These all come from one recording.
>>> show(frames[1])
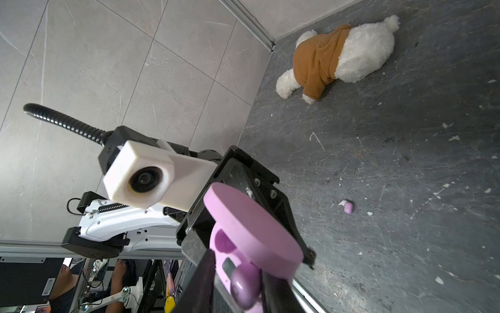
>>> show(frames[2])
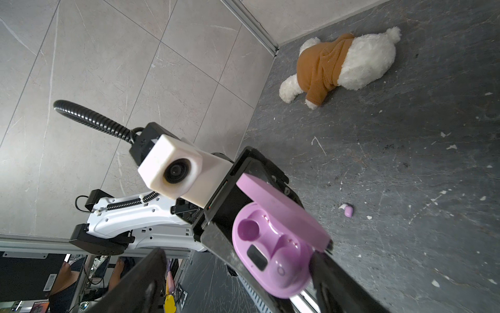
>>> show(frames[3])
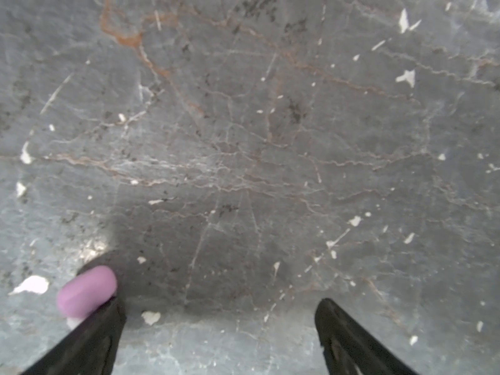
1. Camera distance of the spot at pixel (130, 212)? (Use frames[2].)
It's 32.1 centimeters away.
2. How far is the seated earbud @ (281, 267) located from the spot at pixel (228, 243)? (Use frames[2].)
Just about 4.7 centimeters.
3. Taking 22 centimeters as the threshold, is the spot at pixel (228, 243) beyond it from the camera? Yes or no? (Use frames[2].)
no
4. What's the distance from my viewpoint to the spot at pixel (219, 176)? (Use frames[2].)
The spot at pixel (219, 176) sits about 17.0 centimeters away.
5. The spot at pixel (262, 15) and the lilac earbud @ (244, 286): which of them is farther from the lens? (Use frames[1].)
The spot at pixel (262, 15).
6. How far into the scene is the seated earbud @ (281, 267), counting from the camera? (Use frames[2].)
Close to 9.9 centimeters.
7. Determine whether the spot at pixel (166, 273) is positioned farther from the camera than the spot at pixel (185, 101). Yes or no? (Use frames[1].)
yes
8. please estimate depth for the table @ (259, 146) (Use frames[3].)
Somewhere near 10.0 centimeters.
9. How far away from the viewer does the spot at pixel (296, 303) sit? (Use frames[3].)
Somewhere near 11.6 centimeters.
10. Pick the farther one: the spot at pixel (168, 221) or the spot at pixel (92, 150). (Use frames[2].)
The farther one is the spot at pixel (92, 150).
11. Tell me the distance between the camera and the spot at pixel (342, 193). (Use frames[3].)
11.6 centimeters, roughly.
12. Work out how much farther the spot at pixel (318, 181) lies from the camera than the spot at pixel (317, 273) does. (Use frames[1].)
Roughly 6.0 centimeters farther from the camera.
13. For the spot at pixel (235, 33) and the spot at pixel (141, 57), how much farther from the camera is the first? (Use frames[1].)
Around 17.4 centimeters, I think.
